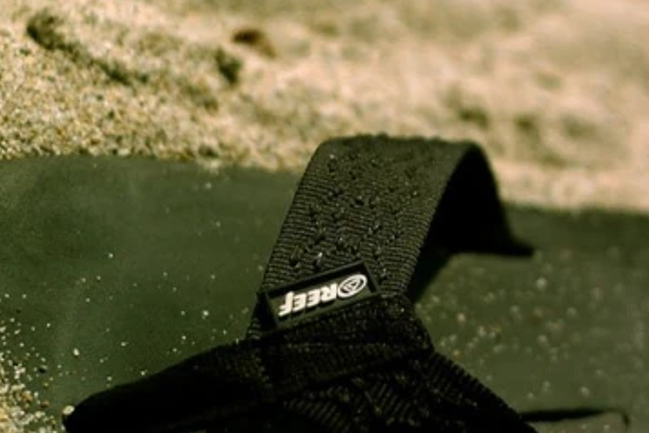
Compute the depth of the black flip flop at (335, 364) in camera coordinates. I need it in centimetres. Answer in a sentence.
The black flip flop at (335, 364) appears at a camera distance of 39 centimetres.
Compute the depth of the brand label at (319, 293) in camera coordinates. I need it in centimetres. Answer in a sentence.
The brand label at (319, 293) appears at a camera distance of 41 centimetres.
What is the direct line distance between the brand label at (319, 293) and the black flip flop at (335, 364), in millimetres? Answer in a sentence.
The vector from the brand label at (319, 293) to the black flip flop at (335, 364) has a length of 22 millimetres.
